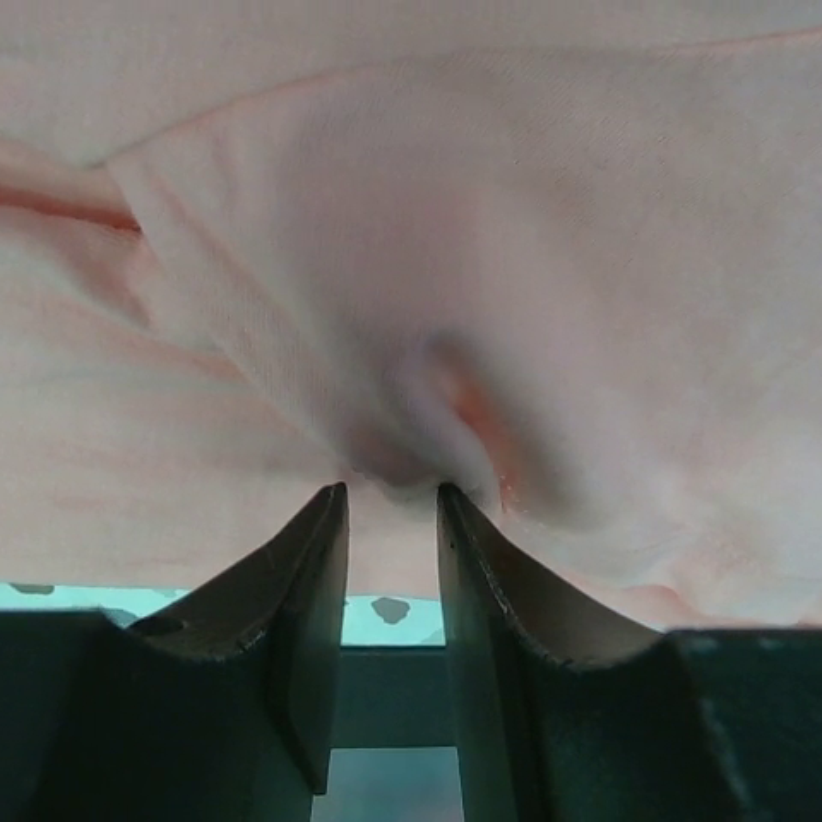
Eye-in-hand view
Prompt: Measure how far the pink cloth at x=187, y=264 is from the gripper's fingertips. Report lengths in cm. Round it. Use a full sentence.
Response: The gap between the jaw tips and the pink cloth is about 7 centimetres.

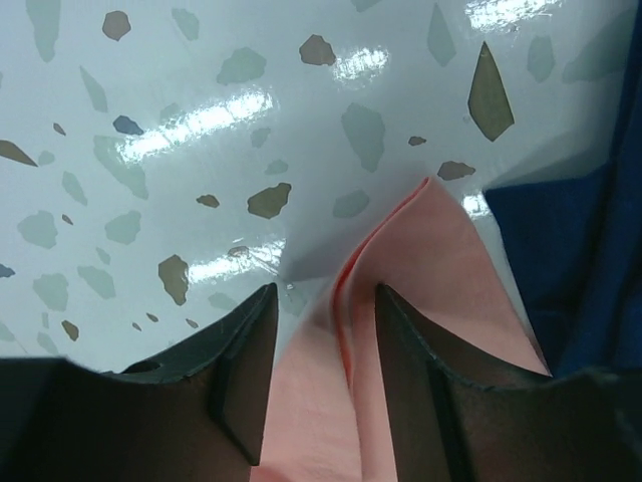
Prompt: Measure how far the pink cloth at x=326, y=426 is from the gripper's fingertips. Report lengths in cm. Round it. Use a full sentence.
Response: The gap between the jaw tips and the pink cloth at x=326, y=426 is about 8 centimetres.

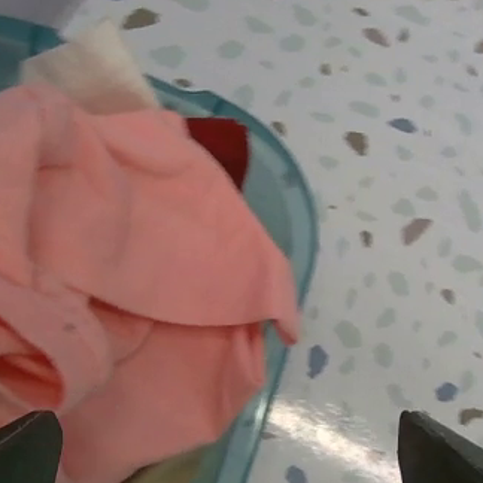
Prompt: Measure how far the cloth at x=29, y=240 is from the gripper's fingertips. Report lengths in cm. Round it. Use a full sentence.
Response: The gap between the jaw tips and the cloth at x=29, y=240 is about 11 centimetres.

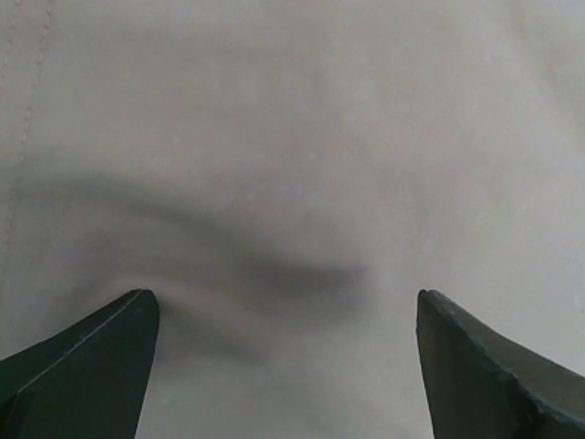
Prompt: Measure how far the cloth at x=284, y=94 is from the gripper's fingertips. Report lengths in cm. Round it. Use a full sentence.
Response: The gap between the jaw tips and the cloth is about 5 centimetres.

